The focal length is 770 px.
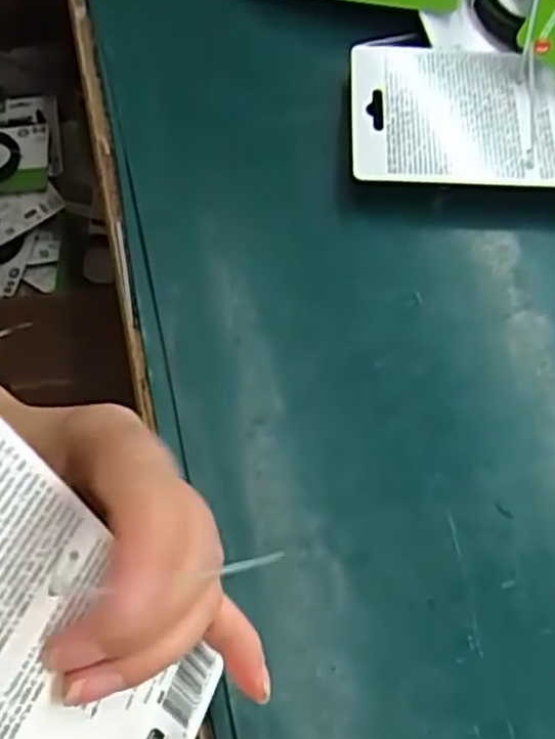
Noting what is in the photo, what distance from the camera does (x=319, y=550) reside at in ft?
1.113

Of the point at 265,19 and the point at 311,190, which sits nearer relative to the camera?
the point at 311,190

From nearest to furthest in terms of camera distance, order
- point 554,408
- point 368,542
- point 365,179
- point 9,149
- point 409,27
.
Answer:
point 368,542
point 554,408
point 365,179
point 409,27
point 9,149

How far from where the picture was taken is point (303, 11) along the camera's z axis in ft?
1.625

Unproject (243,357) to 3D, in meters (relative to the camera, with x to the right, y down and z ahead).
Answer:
(-0.017, -0.004, 0.382)

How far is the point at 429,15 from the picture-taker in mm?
480

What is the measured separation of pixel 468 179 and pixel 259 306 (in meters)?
0.133

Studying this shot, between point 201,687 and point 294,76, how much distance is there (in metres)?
0.360

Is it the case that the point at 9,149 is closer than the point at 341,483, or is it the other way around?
the point at 341,483

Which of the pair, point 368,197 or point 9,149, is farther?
point 9,149

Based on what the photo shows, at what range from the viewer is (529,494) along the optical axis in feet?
1.164

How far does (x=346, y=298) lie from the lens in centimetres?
40.1

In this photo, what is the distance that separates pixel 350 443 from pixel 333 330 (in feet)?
0.204

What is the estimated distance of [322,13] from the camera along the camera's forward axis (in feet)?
1.614

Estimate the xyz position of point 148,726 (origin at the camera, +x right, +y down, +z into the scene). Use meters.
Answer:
(-0.040, 0.111, 0.227)

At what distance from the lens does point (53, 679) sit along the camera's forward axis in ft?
0.648

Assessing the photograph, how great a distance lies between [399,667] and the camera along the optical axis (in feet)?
1.032

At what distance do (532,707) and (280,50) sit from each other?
39.3 centimetres

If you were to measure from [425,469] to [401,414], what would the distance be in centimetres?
3.1

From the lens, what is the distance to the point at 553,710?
30.8cm

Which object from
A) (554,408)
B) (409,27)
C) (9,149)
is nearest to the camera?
(554,408)

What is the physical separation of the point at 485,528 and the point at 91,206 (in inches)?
30.24

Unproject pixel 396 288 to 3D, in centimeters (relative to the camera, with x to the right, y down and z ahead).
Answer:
(6.2, -4.0, 40.6)
